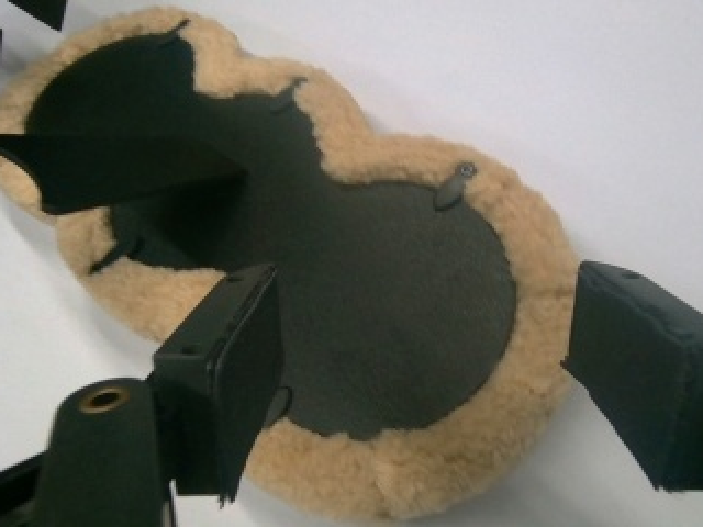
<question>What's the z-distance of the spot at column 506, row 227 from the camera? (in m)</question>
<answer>0.151 m, roughly.</answer>
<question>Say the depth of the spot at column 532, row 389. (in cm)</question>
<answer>It's about 12.7 cm away.</answer>
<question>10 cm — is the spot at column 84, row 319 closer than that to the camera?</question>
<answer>No</answer>
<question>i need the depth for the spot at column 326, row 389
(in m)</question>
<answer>It's 0.141 m away.</answer>
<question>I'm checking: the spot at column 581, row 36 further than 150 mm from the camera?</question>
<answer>Yes</answer>
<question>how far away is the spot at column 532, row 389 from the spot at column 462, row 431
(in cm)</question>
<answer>I'd say 2.2 cm.</answer>
